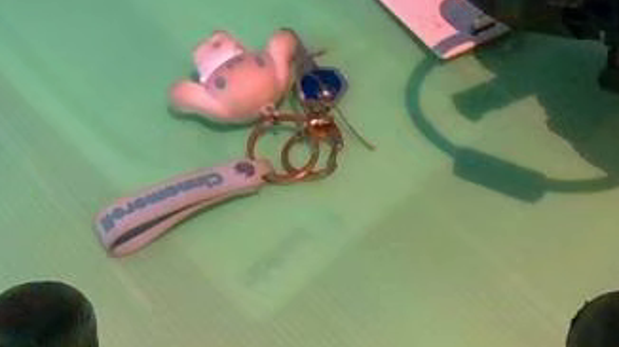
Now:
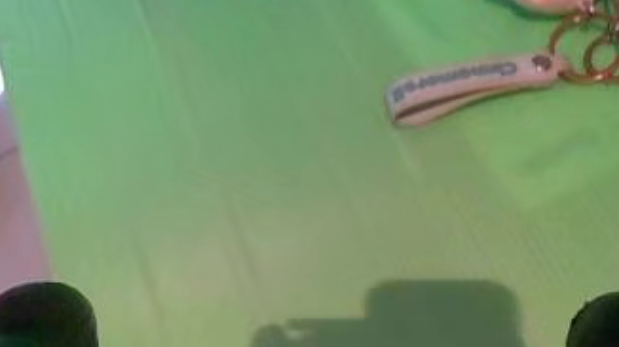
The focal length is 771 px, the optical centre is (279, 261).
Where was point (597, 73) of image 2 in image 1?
[297, 171]
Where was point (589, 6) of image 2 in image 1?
[273, 111]
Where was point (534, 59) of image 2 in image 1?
[237, 167]
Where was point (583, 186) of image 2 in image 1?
[310, 283]
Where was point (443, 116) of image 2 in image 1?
[158, 238]
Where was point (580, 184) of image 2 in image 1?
[306, 282]
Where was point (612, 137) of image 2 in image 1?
[325, 230]
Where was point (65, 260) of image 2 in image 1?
out of view
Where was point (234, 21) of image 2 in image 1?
out of view
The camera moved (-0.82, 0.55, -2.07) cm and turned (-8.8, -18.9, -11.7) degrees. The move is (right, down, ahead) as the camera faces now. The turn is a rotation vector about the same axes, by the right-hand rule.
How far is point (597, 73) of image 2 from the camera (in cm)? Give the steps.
In image 1: (297, 171)
Lens distortion: small
Corrected for the turn = (297, 171) rotated by (8.8, 18.9, 11.7) degrees = (600, 71)
Disparity in x = 600 − 597 = 3 px, too small to triangulate
Depth by eye ≈ 29.1 cm
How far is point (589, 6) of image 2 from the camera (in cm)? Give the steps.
In image 1: (273, 111)
Lens distortion: small
Corrected for the turn = (273, 111) rotated by (8.8, 18.9, 11.7) degrees = (589, -1)
Disparity in y = -1 − 6 = -7 px, too small to triangulate
Depth by eye ≈ 29.5 cm
